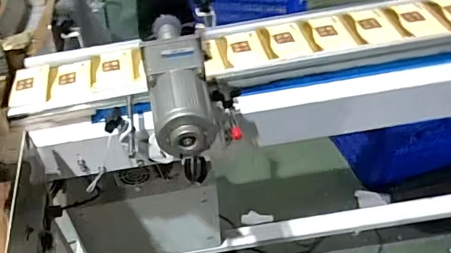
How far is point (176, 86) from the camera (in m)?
0.63
